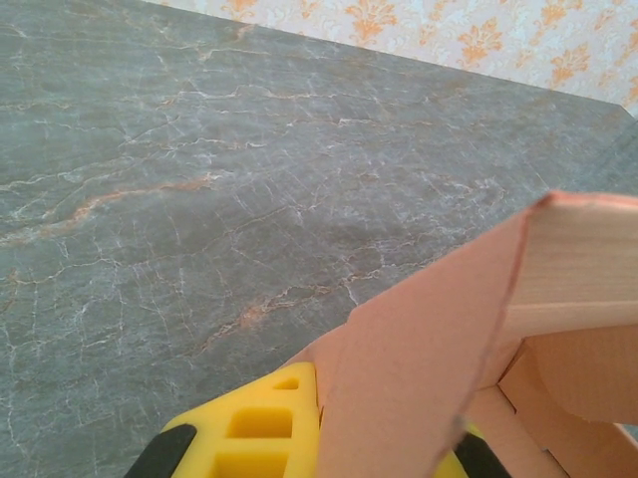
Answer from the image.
Say the depth of point (x=259, y=118). In meters, please. A rough figure will do. Leave out the unit.
0.32
How far does the paper box at (x=419, y=368) lie from the point of view of this shot? In meters, please. A rough figure will do. Leave out the unit.
0.05
is point (x=511, y=402) closer than 0.1 meters to the camera
No.
How far into the scene is point (x=148, y=35), counting from the camera? In meters, please. A rough figure will do. Leave out the unit.
0.35
Tell me how far into the scene point (x=400, y=345) sits, measured from the camera. In meters, please. A rough figure will do. Leave out the unit.
0.06
